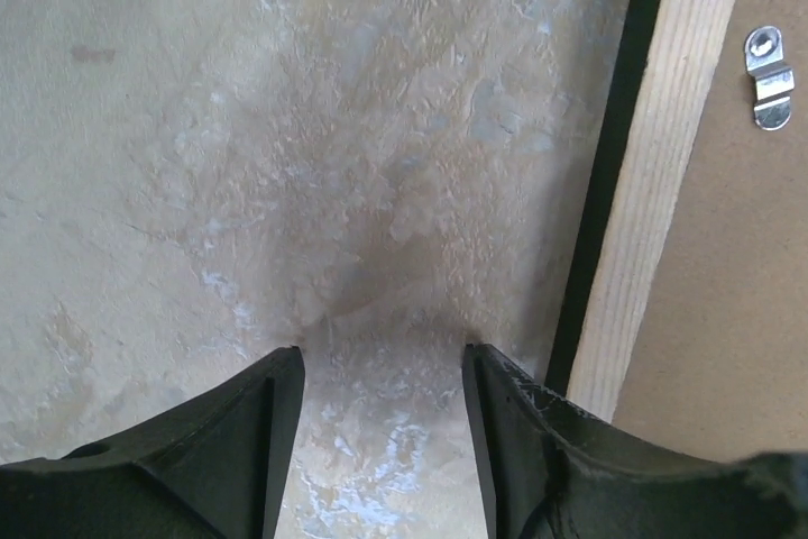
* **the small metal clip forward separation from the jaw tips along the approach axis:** 3.3 cm
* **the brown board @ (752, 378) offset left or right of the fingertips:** right: 11.2 cm
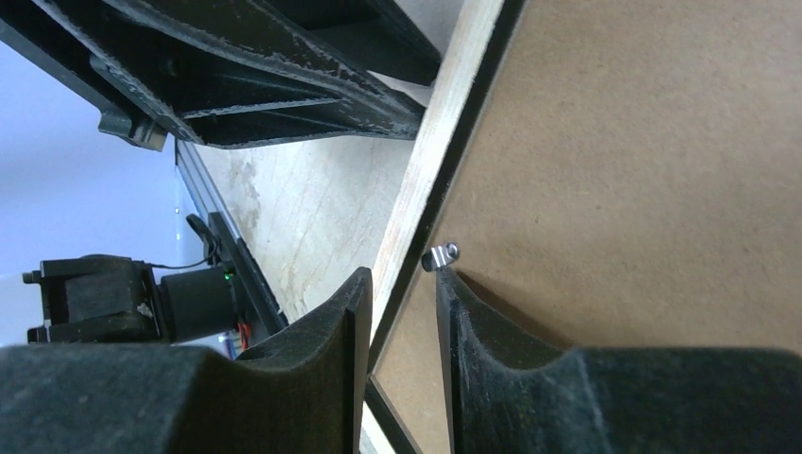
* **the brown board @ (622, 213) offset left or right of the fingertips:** right: 5.4 cm
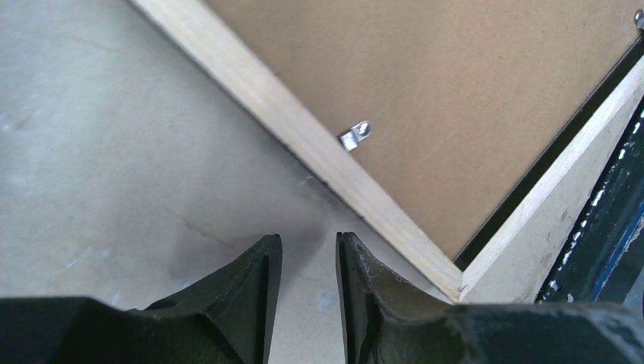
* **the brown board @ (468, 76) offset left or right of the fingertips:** right: 7.8 cm
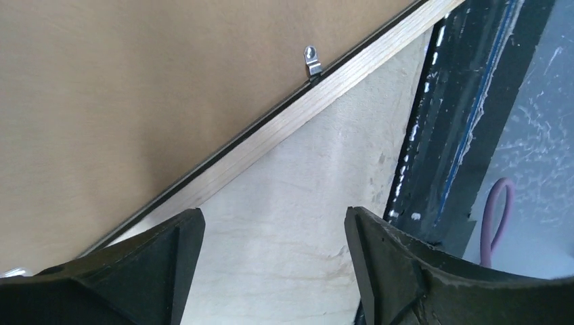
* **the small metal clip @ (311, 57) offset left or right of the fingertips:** right: 2.0 cm
